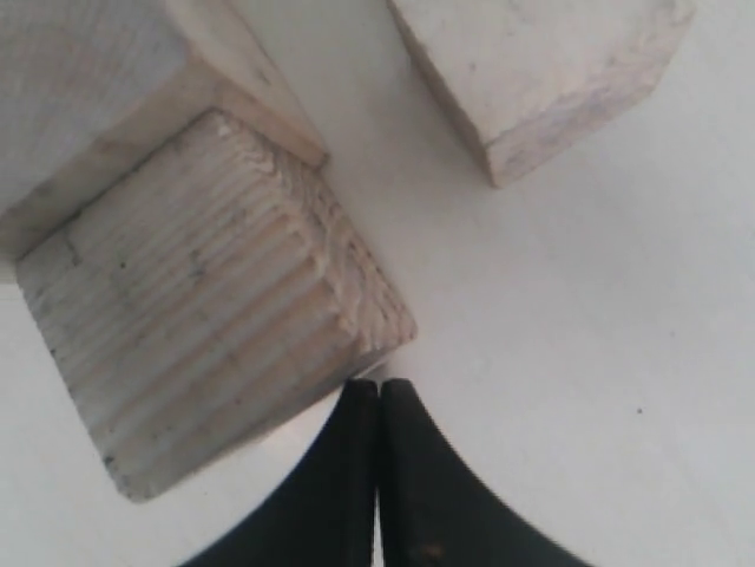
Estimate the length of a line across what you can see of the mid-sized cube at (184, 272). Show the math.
Real size ≈ 4.9 cm
Edge pixels: (126, 178), (277, 422)
Size in pixels = √((277 − 126)² + (422 − 178)²) = 287 px
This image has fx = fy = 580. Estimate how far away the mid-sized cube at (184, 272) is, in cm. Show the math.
Depth = focal length × real size / size in pixels = 580 × 4.9 / 287 = 9.9 cm
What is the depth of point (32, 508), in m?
0.160
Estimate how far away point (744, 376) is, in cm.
11.6
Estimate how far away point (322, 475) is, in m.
0.081
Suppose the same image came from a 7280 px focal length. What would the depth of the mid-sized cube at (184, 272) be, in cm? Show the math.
Depth = focal length × real size / size in pixels = 7280 × 4.9 / 287 = 124.3 cm
